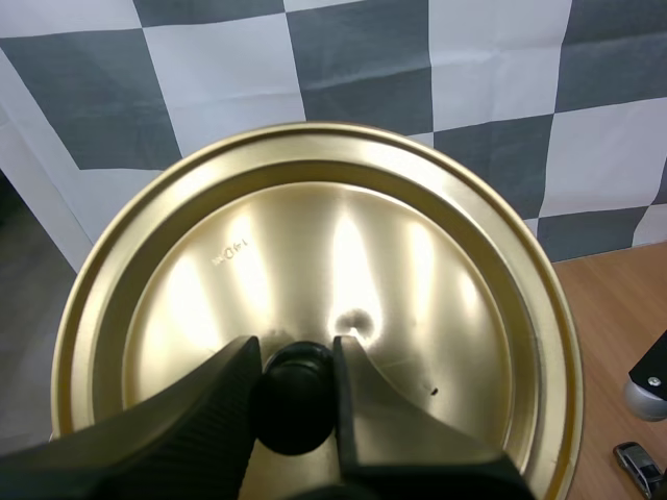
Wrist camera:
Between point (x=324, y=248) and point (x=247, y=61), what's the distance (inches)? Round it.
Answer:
15
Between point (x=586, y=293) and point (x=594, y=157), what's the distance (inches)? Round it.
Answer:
8
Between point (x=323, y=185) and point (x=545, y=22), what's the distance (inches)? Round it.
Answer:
18
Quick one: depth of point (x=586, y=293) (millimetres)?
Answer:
591
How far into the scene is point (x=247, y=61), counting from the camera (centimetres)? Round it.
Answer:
45
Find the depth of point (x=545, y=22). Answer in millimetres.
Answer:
457
